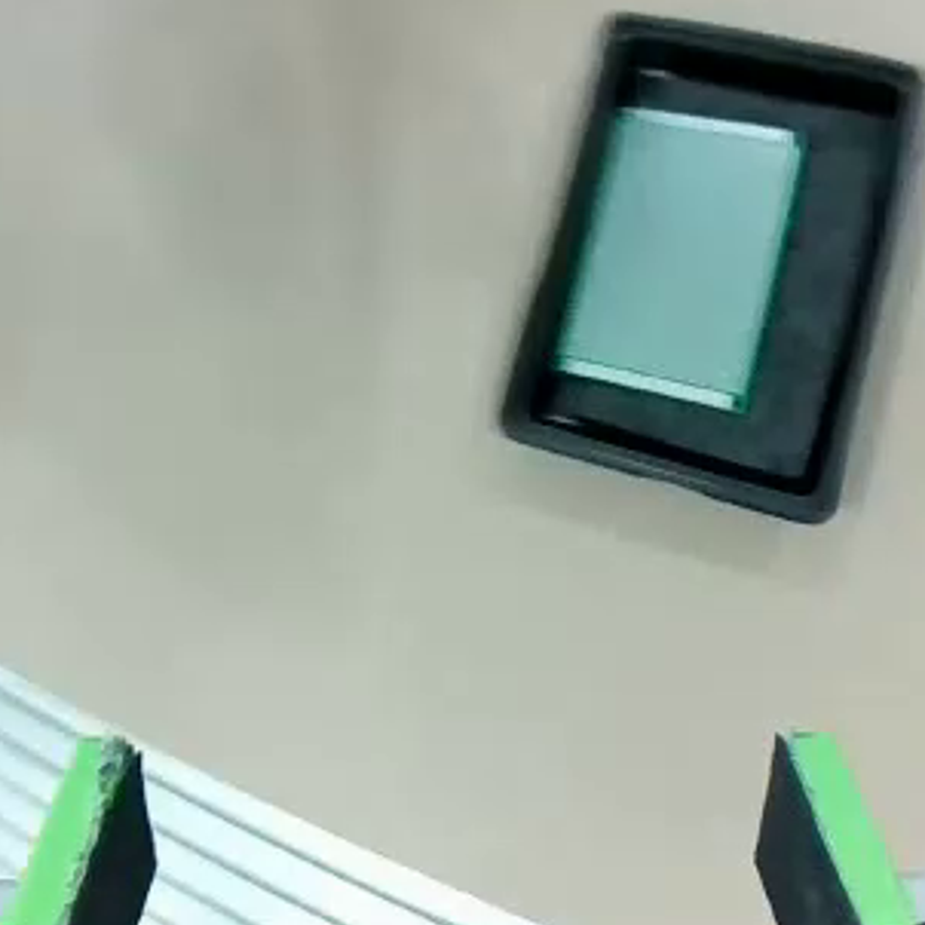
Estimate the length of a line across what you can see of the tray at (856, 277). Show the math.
True size ~ 13.2 cm
Edges: (561, 214), (874, 301)
Size in the image = sqrt((874 - 561)**2 + (301 - 214)**2) = 325 px
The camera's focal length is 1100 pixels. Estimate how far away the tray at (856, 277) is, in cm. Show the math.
Depth = focal length * true size / size in the image = 1100 * 13.2 / 325 = 44.7 cm
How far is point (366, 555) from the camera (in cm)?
48.9
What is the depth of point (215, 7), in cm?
55.3
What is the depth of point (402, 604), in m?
0.480
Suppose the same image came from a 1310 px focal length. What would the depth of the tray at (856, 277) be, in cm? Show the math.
Depth = focal length * true size / size in the image = 1310 * 13.2 / 325 = 53.2 cm
